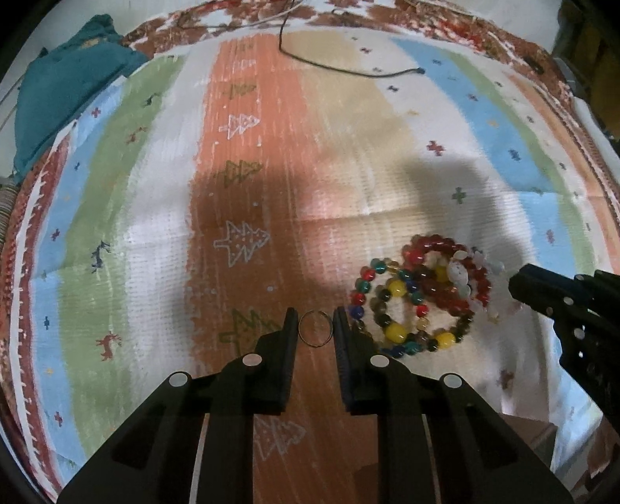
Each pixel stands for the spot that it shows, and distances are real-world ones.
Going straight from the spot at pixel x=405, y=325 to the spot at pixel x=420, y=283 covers 31 millimeters.
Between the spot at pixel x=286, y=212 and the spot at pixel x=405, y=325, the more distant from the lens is the spot at pixel x=286, y=212.
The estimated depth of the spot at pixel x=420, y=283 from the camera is 155 millimeters.
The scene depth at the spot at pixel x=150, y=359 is 136 millimeters.
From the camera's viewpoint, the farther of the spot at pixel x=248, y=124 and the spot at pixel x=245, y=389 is the spot at pixel x=248, y=124.
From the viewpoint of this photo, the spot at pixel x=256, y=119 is 213 millimeters away.
